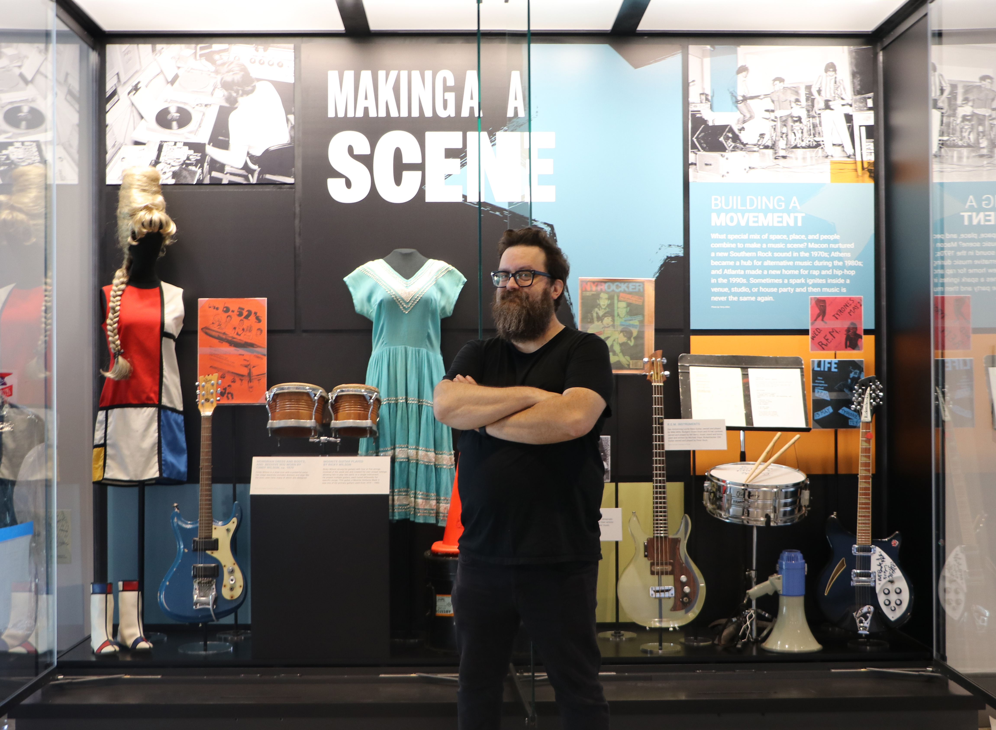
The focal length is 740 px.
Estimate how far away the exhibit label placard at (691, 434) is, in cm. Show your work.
Edge pixels: (664, 434), (726, 434)
Physical span ≈ 30.7 cm
Span in pixels = 726 - 664 = 62 px
Distance = focal length × physical span / span in pixels = 740 × 30.7 / 62 = 366.4 cm
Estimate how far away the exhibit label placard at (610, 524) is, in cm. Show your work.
Edge pixels: (610, 507), (610, 541)
Physical span ≈ 16.3 cm
Span in pixels = 541 - 507 = 34 px
Distance = focal length × physical span / span in pixels = 740 × 16.3 / 34 = 354.8 cm
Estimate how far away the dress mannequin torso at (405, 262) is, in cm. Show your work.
Edge pixels: (393, 250), (416, 272)
Physical span ≈ 17.1 cm
Span in pixels = √((416 - 393)² + (272 - 250)²) = 32 px
Distance = focal length × physical span / span in pixels = 740 × 17.1 / 32 = 395.4 cm
